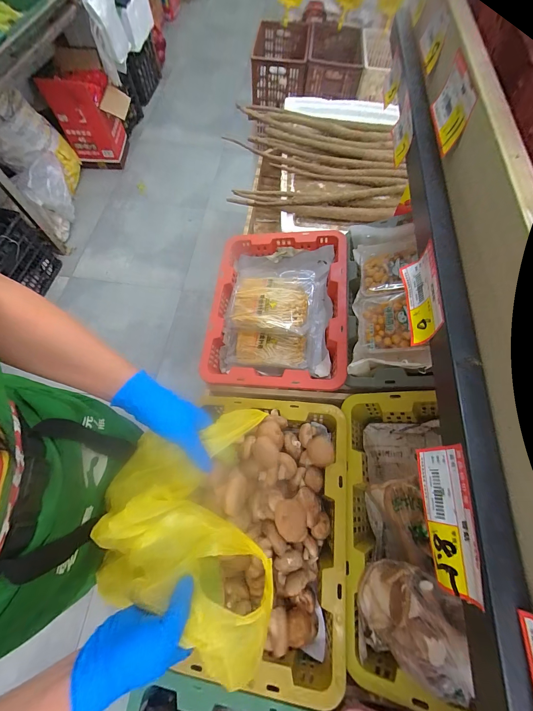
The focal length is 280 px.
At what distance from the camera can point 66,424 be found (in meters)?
0.380

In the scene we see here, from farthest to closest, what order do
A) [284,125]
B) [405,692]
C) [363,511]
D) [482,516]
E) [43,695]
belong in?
[284,125]
[363,511]
[405,692]
[43,695]
[482,516]

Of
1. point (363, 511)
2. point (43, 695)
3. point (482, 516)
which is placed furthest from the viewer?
point (363, 511)

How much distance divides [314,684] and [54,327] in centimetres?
55.4

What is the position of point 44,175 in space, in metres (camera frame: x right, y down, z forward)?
(-1.181, -0.955, 1.507)

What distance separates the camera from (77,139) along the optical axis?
1854 mm

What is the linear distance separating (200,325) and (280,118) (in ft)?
2.875

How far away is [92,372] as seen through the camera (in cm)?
34.1

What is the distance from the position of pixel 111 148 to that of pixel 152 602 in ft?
7.955

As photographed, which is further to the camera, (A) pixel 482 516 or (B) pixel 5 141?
(B) pixel 5 141

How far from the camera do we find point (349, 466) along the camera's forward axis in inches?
18.32

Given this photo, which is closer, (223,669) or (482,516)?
(482,516)

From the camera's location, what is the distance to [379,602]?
37.3 centimetres

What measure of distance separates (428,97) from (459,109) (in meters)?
0.072

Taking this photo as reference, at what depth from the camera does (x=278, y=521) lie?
14.68 inches

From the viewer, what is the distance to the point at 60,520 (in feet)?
1.101

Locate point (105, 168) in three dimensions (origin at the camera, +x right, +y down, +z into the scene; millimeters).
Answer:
(-1093, -1267, 1928)

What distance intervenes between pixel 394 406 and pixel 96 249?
176.3 cm

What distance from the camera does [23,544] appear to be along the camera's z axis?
281 mm

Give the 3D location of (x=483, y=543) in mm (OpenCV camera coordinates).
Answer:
(128, 112, 168)

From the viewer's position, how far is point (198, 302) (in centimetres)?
141.8

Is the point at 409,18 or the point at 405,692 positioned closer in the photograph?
the point at 409,18

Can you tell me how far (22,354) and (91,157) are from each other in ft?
7.457
